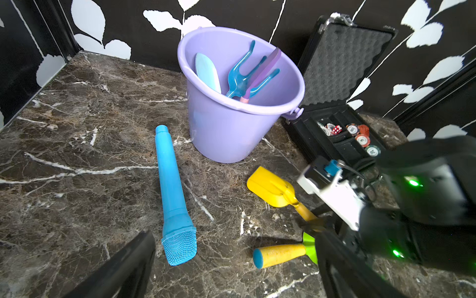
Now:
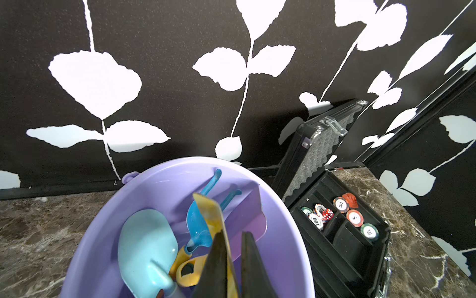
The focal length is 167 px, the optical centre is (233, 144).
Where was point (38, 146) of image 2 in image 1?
[146, 26]
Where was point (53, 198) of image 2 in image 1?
[148, 66]
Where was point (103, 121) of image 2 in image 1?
[184, 12]
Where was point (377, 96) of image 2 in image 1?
[412, 31]
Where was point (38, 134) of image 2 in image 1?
[148, 16]
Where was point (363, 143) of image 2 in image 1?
[394, 92]
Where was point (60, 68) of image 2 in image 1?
out of view
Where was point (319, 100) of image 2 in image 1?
hidden
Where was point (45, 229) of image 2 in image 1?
[145, 78]
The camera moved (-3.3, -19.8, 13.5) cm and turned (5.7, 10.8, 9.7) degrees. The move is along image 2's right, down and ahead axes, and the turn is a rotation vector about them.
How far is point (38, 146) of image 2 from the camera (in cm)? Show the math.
In image 1: (146, 26)
Lens distortion: small, but non-square pixels can throw off triangulation
Depth by eye: about 26.7 cm
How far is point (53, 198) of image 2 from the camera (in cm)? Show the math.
In image 1: (148, 66)
Lens distortion: small, but non-square pixels can throw off triangulation
Depth by eye: about 29.5 cm
